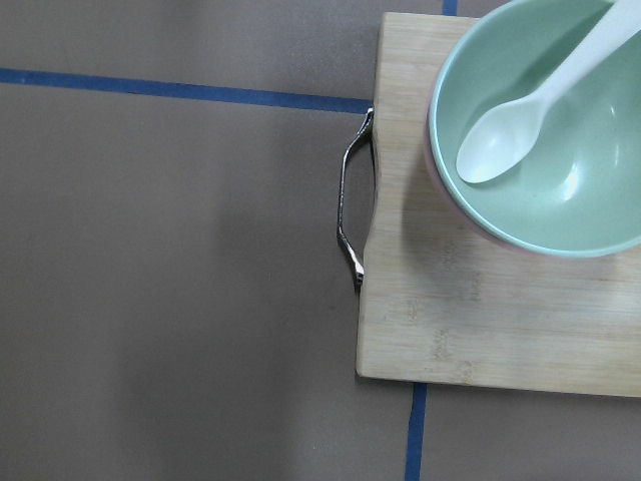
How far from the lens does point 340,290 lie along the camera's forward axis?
307mm

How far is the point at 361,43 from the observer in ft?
1.040

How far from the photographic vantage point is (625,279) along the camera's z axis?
0.296 metres

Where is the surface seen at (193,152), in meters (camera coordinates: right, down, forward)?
(-0.086, -0.058, 0.313)

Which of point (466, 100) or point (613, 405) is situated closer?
point (466, 100)

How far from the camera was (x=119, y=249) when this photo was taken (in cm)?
31.0

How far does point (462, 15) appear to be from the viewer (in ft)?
1.049

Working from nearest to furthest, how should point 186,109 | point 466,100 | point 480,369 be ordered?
point 466,100 → point 480,369 → point 186,109

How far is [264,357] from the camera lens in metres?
0.306

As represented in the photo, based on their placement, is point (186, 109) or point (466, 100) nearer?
point (466, 100)

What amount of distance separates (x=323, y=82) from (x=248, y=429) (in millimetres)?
236

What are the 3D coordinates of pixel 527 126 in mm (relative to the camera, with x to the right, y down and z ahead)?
(115, -63, 259)

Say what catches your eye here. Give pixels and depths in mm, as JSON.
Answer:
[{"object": "wooden board", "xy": [482, 311], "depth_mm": 294}, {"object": "white spoon", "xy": [511, 136], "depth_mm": 265}, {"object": "green bowl", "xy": [562, 189], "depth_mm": 275}]

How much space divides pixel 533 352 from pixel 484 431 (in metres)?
0.061

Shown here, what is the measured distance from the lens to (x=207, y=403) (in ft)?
0.998

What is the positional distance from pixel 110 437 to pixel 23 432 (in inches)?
2.29

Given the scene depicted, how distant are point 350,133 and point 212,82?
0.100m

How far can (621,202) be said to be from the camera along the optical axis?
0.820ft
